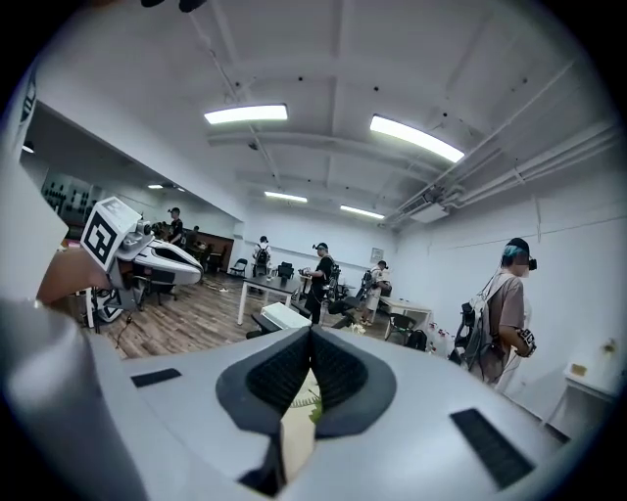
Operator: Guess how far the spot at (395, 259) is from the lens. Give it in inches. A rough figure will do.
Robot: around 181 in
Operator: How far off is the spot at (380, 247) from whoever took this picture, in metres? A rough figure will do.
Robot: around 4.71 m
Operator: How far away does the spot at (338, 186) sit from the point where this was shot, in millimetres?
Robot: around 3693 mm
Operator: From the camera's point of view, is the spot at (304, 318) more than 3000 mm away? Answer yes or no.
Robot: no
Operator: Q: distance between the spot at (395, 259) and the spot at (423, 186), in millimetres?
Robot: around 2584 mm
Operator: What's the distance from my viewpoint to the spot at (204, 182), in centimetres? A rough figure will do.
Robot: around 280 cm
